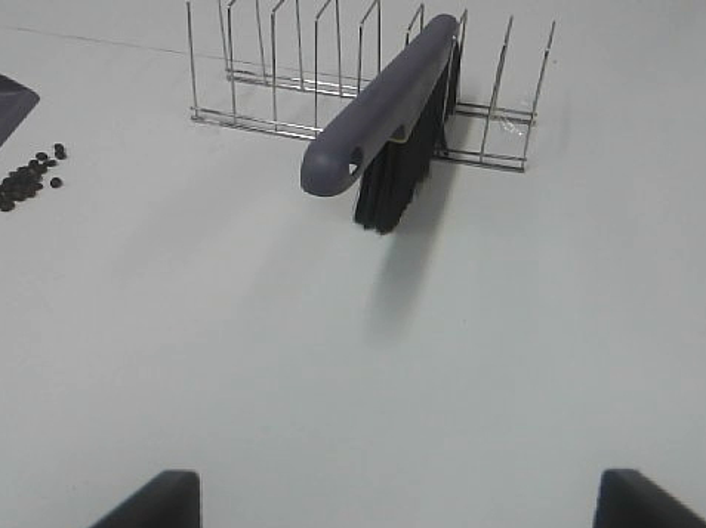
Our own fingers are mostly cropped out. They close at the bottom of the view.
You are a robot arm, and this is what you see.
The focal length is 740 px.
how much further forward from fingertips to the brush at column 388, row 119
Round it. 37 centimeters
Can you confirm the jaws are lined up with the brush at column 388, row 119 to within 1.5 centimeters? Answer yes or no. no
